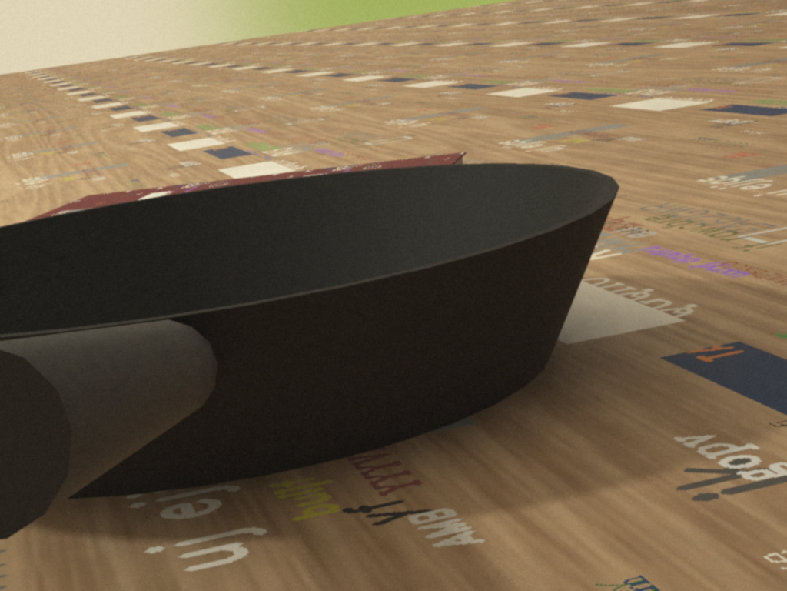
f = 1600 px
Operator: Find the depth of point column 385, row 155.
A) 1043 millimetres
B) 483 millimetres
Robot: A
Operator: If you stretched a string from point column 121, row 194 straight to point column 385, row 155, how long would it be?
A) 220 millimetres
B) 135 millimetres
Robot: A
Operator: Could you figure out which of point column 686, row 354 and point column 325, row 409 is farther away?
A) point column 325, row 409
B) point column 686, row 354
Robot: B
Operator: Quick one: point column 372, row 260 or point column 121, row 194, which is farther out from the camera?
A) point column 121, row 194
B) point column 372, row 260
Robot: A
